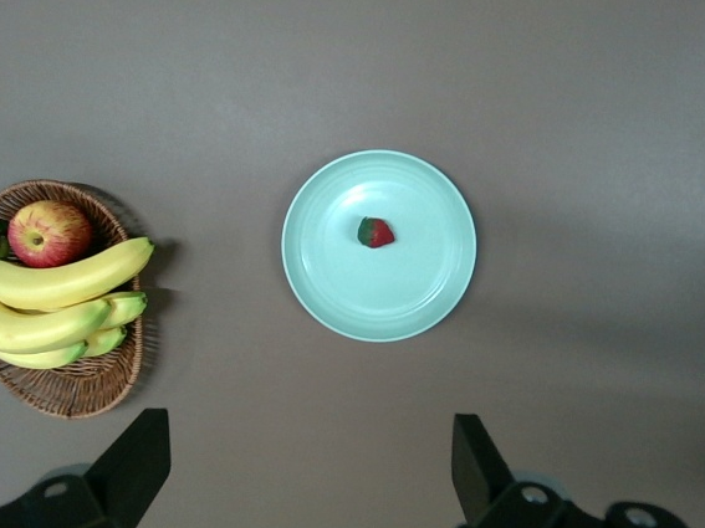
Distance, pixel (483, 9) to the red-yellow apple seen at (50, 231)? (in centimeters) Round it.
My estimate is 48 cm.
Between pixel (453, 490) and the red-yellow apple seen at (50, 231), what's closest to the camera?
The red-yellow apple seen at (50, 231) is the nearer one.
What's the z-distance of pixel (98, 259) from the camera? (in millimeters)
Estimated at 479 mm.
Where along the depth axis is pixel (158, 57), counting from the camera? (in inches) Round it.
Close to 20 in.
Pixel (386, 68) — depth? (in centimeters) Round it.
Roughly 48 cm.
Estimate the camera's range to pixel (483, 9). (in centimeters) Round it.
Approximately 46 cm.
